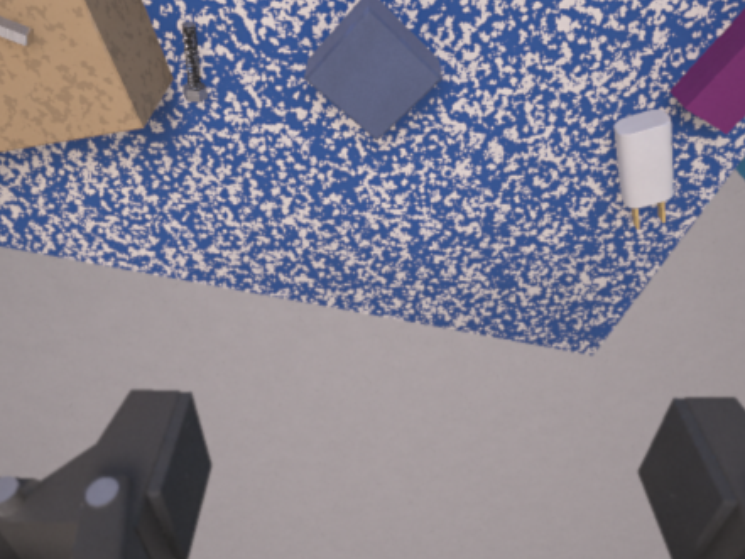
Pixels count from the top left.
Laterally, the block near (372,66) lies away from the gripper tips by 0.5 in to the left.
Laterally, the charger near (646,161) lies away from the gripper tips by 4.6 in to the right.
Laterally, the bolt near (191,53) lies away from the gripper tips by 3.5 in to the left.
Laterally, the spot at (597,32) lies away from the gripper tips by 3.3 in to the right.
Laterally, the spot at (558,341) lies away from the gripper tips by 4.3 in to the right.
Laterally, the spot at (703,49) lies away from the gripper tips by 5.2 in to the right.
